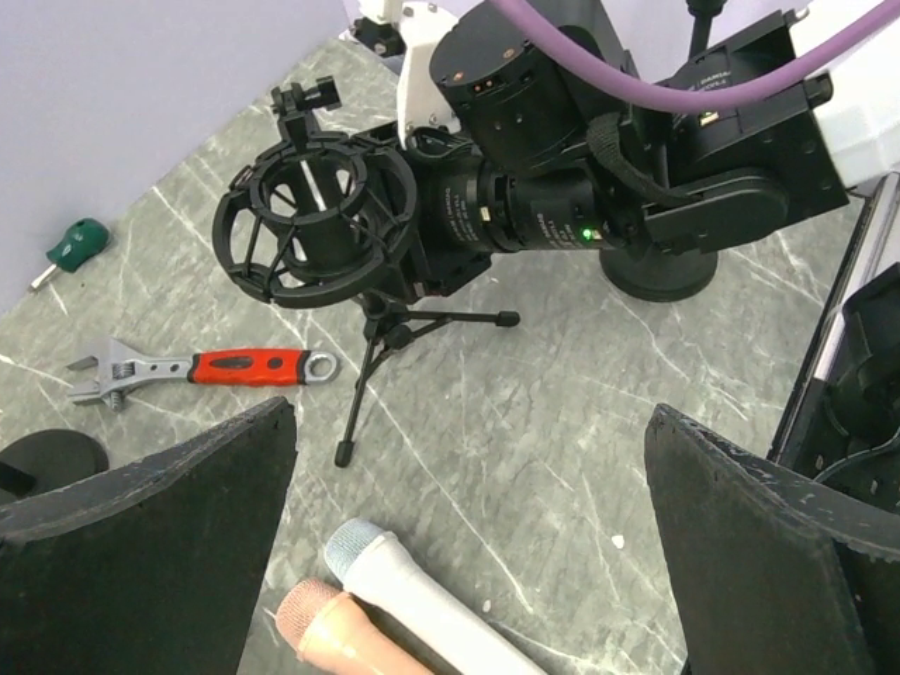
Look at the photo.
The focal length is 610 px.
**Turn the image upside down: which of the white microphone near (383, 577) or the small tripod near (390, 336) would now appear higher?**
the white microphone

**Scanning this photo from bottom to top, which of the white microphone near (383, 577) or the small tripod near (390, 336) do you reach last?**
the small tripod

